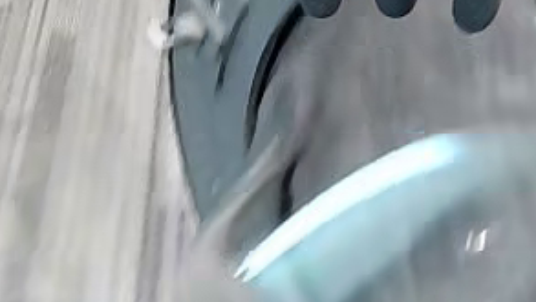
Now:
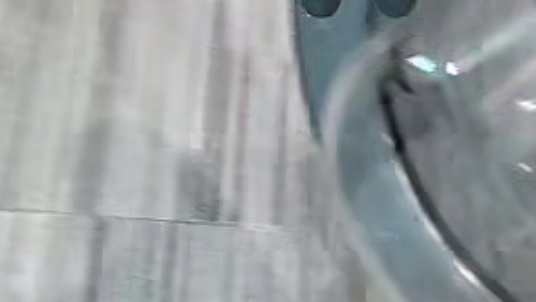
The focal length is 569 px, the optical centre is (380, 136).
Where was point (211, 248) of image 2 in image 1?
out of view
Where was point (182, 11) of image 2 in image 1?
[111, 173]
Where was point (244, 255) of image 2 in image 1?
out of view
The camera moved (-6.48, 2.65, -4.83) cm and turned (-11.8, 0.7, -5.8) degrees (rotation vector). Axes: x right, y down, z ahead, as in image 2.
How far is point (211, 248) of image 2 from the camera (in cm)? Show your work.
In image 1: out of view, so can't triangulate
Depth by eye ≈ 59.2 cm
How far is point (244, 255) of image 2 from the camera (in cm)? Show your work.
In image 1: out of view, so can't triangulate
Depth by eye ≈ 60.7 cm
